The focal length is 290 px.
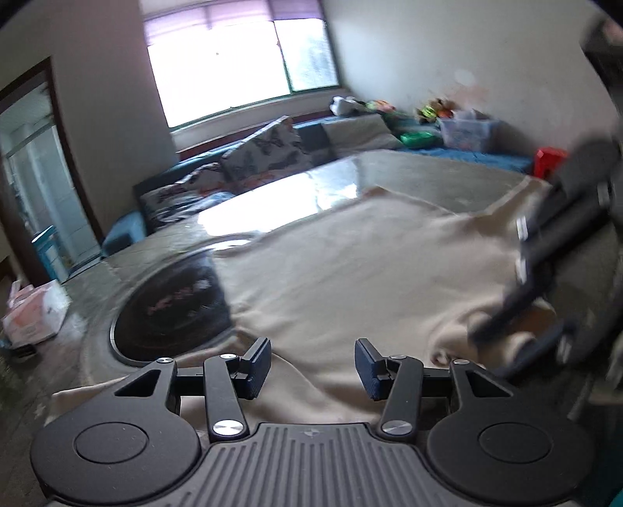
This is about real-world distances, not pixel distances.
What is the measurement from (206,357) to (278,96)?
3.12 meters

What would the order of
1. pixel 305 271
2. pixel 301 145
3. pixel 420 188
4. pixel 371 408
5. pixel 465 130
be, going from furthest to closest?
pixel 301 145
pixel 465 130
pixel 420 188
pixel 305 271
pixel 371 408

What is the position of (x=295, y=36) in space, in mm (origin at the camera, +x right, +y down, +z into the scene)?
(-188, -2600, 2368)

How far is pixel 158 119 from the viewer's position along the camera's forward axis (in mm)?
1654

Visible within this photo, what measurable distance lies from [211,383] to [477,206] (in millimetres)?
394

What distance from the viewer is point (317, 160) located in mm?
2189

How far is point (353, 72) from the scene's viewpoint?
102.24 inches

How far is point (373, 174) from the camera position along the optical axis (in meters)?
0.56

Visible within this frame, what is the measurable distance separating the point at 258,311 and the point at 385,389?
166mm

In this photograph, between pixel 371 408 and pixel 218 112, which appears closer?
pixel 371 408

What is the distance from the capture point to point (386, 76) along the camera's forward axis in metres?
2.28

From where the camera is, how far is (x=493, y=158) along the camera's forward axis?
1.53 metres

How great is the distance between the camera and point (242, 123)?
8.091ft

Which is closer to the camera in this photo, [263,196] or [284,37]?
[263,196]

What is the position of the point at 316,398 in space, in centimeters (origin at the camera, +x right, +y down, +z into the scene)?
(0.2, 7.1, 15.7)

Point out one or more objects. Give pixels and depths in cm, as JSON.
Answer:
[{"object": "table", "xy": [421, 172], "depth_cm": 51.9}]

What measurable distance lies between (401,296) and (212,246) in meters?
0.31

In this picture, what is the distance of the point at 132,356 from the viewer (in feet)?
0.80
